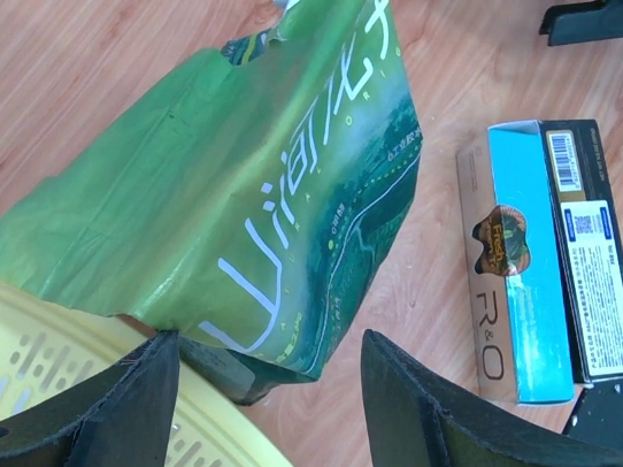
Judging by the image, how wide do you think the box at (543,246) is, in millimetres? 104 mm.
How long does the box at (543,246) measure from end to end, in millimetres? 192 mm.
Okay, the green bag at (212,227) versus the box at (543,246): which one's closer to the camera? The green bag.
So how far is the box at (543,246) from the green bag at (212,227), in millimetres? 273 mm.
